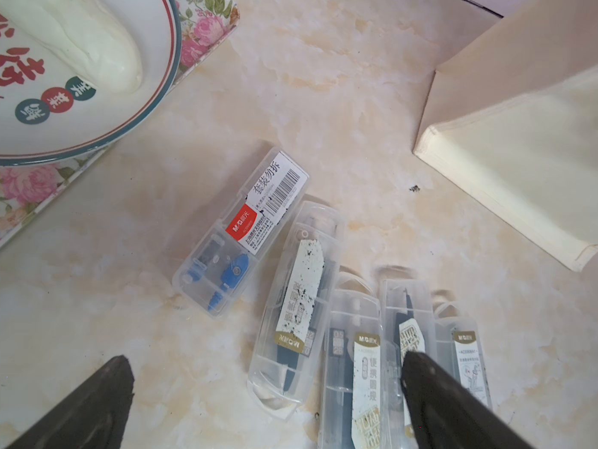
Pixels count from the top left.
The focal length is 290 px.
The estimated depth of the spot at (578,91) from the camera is 0.204 metres.
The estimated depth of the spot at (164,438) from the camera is 0.166 metres.
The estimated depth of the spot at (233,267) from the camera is 0.191 metres.
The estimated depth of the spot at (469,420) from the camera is 0.073 metres.
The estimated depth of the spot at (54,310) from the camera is 0.155 metres.
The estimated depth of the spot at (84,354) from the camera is 0.157 metres.
